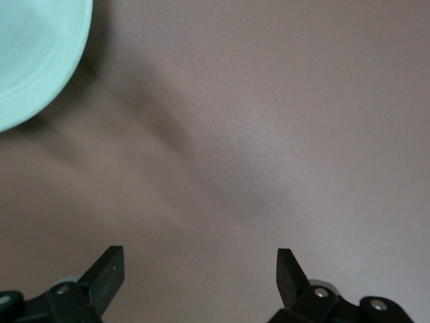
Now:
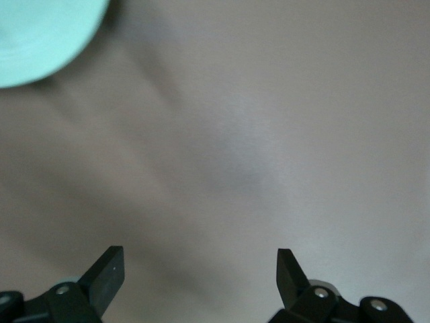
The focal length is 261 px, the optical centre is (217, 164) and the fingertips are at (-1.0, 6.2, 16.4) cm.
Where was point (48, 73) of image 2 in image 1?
[32, 113]
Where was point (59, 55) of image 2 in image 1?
[39, 97]
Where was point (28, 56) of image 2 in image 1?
[10, 102]
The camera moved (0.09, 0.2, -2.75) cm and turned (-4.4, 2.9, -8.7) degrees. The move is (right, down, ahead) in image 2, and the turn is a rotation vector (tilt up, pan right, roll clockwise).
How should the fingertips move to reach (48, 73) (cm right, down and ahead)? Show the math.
In image 1: (32, 113)
Lens distortion: small
With the camera's turn undone = (32, 113) rotated by (4.4, -2.9, 8.7) degrees = (19, 59)
Disparity in x = 19 - 48 = -29 px
Pixels from centre = 19 - 217 = -198 px
Depth = (focal length * move right - pixels from centre * move ahead) / disparity = (261 * 0.09 - (-198) * (-2.75)) / (-29) = (23.49 - 544.5) / (-29) = -521.01 / (-29) = 18.0 cm
Right of the camera = (x - centre x) * depth / focal length = (48 - 217) * 18.0 / 261 = -11.7 cm
Down from the camera = (y - centre y) * depth / focal length = (73 - 164) * 18.0 / 261 = -6.3 cm
Offset = (right, down, depth) - fingertips = (-11.7, -6.3, 18.0) - (-1.0, 6.2, 16.4) = (-10.7, -12.5, 1.6) cm
Would the fingertips close on that exact spot? no
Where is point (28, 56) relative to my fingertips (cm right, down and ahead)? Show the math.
In image 1: (10, 102)
Lens distortion: small
With the camera's turn undone = (10, 102) rotated by (4.4, -2.9, 8.7) degrees = (-4, 43)
Disparity in x = -4 - 28 = -32 px
Pixels from centre = -4 - 217 = -221 px
Depth = (focal length * move right - pixels from centre * move ahead) / disparity = (261 * 0.09 - (-221) * (-2.75)) / (-32) = (23.49 - 607.75) / (-32) = -584.26 / (-32) = 18.3 cm
Right of the camera = (x - centre x) * depth / focal length = (28 - 217) * 18.3 / 261 = -13.3 cm
Down from the camera = (y - centre y) * depth / focal length = (56 - 164) * 18.3 / 261 = -7.6 cm
Offset = (right, down, depth) - fingertips = (-13.3, -7.6, 18.3) - (-1.0, 6.2, 16.4) = (-12.3, -13.8, 1.9) cm
Would the fingertips close on that exact spot? no
